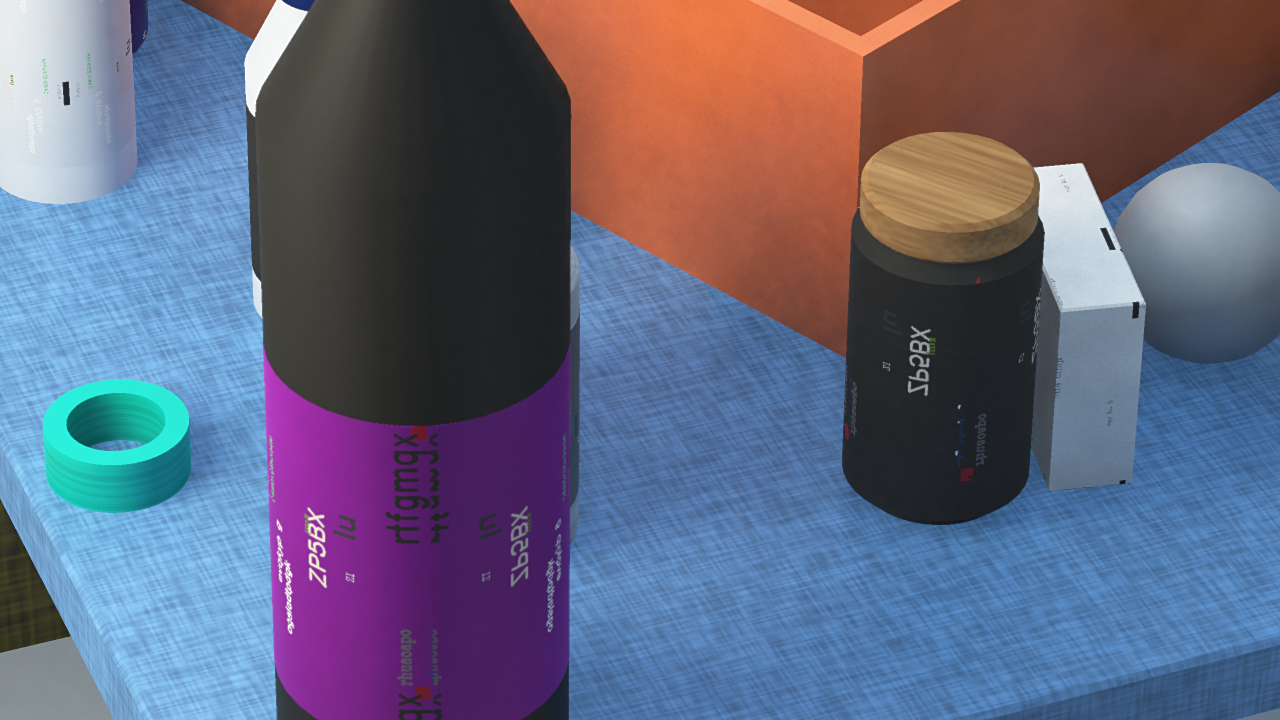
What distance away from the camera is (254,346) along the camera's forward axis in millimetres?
1817

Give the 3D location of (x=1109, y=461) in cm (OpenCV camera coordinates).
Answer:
(15.2, 3.3, 175.2)

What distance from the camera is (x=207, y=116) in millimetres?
1933

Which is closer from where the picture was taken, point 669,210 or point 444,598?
point 444,598

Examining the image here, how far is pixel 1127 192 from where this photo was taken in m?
1.899

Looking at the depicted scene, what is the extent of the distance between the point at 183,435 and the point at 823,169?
0.228 meters

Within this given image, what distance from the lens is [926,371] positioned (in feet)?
5.575

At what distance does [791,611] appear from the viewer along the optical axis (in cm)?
170.3

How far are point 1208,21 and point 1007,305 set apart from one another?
9.62 inches

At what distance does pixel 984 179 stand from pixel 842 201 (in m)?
0.100

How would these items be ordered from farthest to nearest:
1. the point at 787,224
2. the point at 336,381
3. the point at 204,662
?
the point at 787,224
the point at 204,662
the point at 336,381

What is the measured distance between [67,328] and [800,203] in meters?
0.250

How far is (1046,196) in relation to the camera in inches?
69.55

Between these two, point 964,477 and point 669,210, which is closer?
point 964,477

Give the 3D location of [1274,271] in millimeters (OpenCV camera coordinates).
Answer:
(208, -29, 1777)

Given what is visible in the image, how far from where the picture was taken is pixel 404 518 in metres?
1.537

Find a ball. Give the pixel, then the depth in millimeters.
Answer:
[1206,261], 1771 millimeters

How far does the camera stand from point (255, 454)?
1.768m
